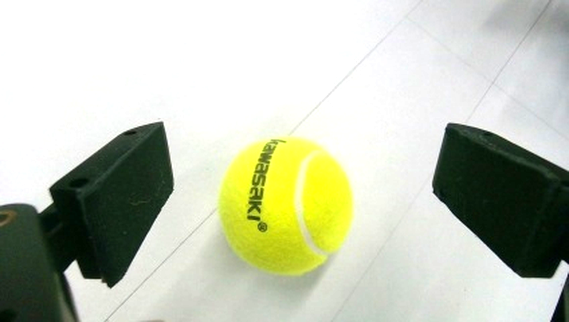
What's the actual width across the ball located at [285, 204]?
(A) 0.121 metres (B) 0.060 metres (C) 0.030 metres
B
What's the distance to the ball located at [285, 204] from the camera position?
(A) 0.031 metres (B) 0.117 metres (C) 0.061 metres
B
